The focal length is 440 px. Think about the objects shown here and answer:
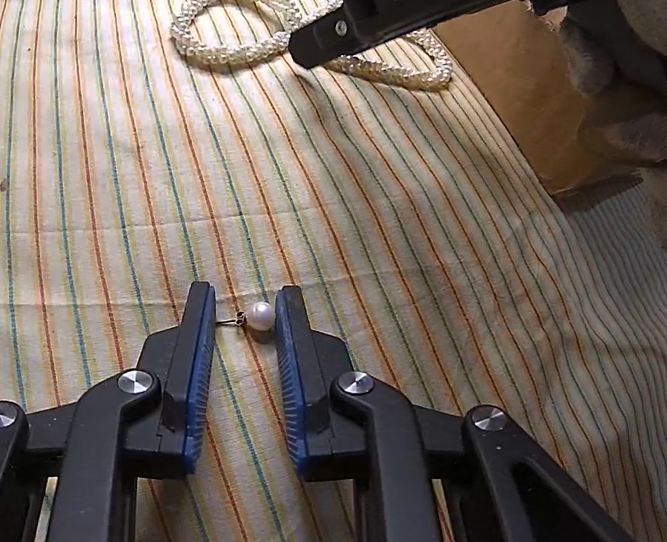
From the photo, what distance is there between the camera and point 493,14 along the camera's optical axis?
19.1cm

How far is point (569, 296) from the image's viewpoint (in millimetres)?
179

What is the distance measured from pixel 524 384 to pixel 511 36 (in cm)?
16.1

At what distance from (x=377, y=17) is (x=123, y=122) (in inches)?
3.74

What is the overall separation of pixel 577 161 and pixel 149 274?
18.9cm

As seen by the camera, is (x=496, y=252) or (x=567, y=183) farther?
(x=567, y=183)

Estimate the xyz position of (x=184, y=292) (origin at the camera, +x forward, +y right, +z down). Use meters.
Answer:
(0.121, -0.042, 0.007)

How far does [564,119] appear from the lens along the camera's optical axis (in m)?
0.180

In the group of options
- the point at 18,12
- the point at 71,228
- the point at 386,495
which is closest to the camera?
the point at 386,495

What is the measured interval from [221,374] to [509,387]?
0.100m

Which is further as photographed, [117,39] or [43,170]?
[117,39]

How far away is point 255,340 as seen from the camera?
0.123m

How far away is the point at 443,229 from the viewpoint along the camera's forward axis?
0.167 metres

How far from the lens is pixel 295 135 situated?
6.34 inches

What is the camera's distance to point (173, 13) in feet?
0.567

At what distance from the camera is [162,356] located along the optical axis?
8.9 cm

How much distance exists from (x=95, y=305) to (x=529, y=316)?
0.507 feet

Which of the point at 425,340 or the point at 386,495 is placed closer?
the point at 386,495

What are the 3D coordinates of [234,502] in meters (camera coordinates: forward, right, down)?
(0.102, -0.022, 0.062)

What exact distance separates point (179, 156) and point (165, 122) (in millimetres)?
17

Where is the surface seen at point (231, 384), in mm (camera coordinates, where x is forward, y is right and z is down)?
(115, -26, 31)

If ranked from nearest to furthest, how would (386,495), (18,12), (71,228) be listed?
(386,495), (71,228), (18,12)

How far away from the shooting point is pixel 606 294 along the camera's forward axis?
0.631 feet
